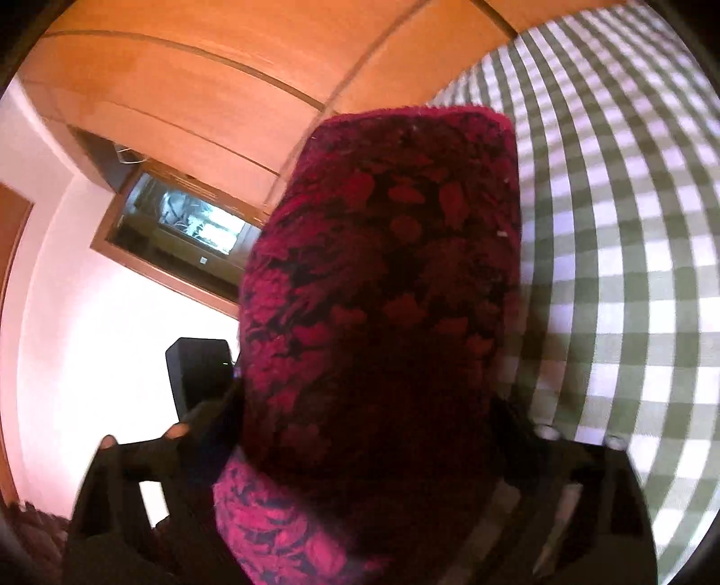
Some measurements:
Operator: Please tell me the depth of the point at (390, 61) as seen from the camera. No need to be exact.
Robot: 0.32 meters.
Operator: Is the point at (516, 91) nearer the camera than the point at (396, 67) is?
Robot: Yes.
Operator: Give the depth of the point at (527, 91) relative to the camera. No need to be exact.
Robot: 0.14 meters.
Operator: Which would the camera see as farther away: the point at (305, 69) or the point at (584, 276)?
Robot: The point at (305, 69).
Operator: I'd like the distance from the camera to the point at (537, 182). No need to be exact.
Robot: 0.12 meters.
